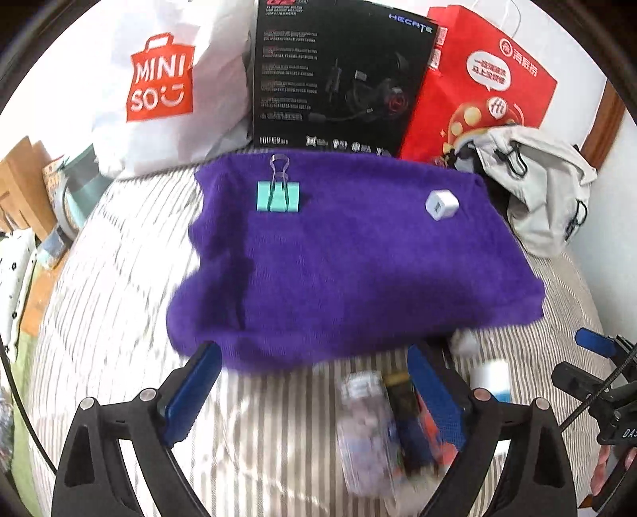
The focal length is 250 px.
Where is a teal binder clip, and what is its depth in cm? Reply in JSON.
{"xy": [278, 194], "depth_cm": 22.7}
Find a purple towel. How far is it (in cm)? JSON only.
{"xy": [351, 271], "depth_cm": 20.8}
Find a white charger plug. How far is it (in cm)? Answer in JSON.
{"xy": [441, 205], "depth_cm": 24.7}
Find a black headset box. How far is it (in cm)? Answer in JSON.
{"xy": [338, 74], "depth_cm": 21.9}
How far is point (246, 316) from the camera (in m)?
0.17
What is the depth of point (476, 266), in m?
0.23
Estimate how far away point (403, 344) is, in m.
0.17
